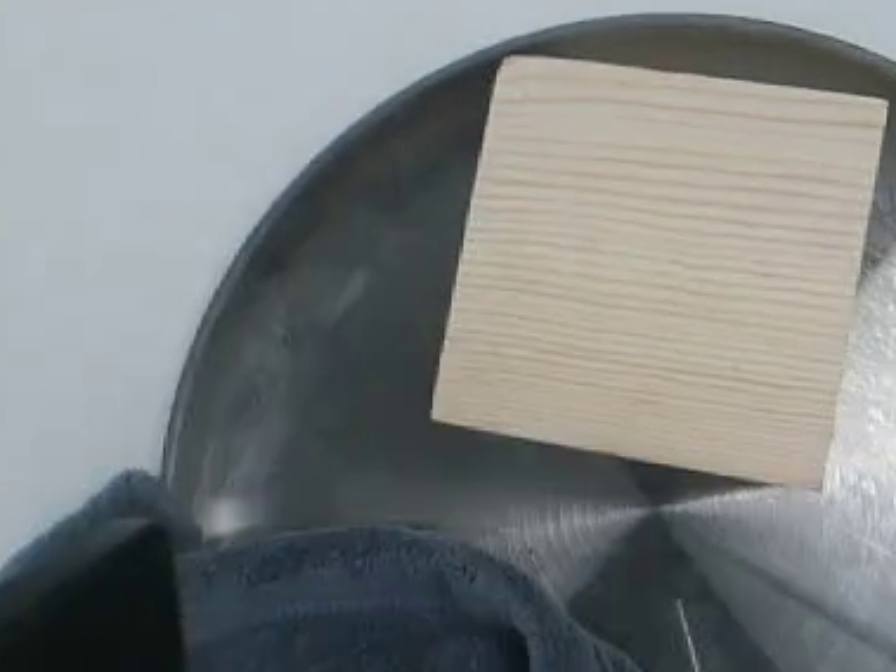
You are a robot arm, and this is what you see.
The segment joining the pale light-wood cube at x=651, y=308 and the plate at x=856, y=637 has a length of 12 cm.
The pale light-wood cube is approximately 8 cm in width.
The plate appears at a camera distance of 30 cm.
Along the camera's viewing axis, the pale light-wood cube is 23 cm out.
